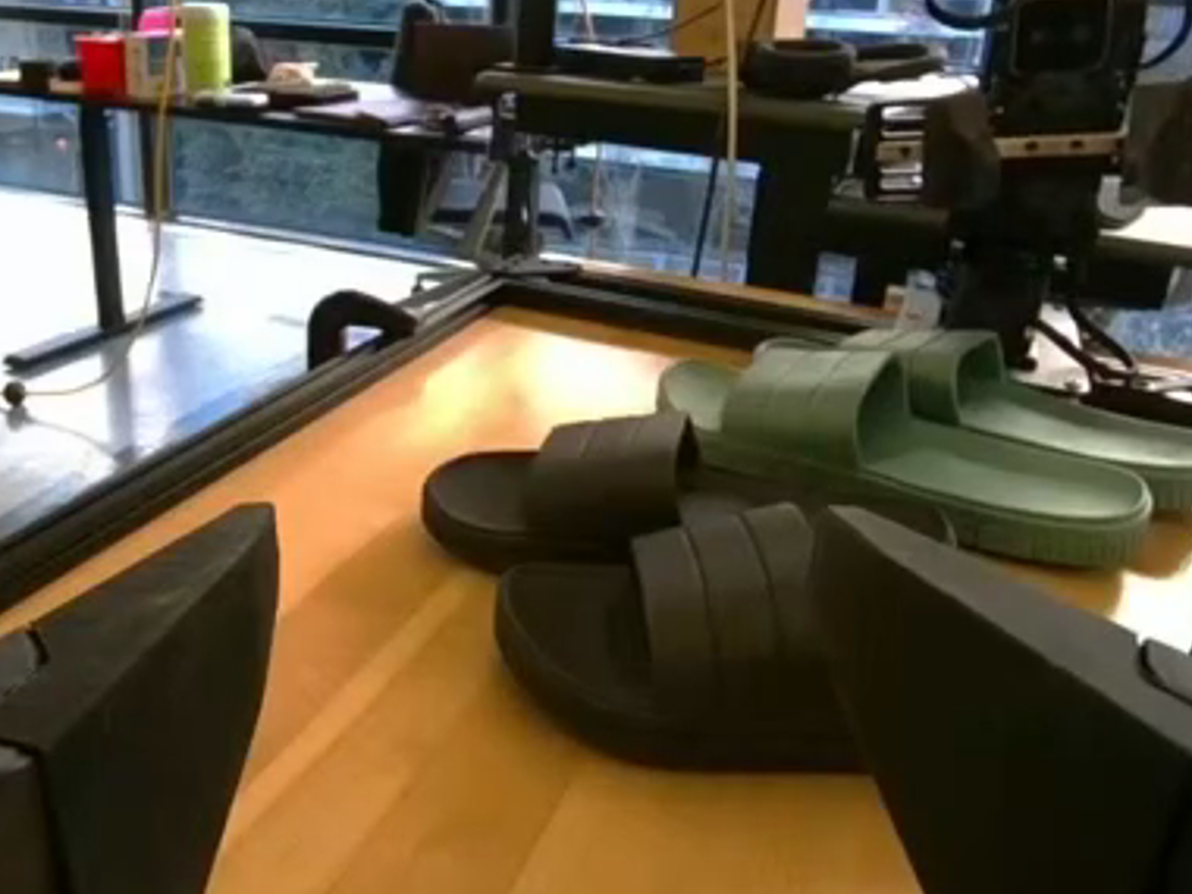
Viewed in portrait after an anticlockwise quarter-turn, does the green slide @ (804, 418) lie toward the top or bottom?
top
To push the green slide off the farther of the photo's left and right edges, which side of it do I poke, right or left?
right
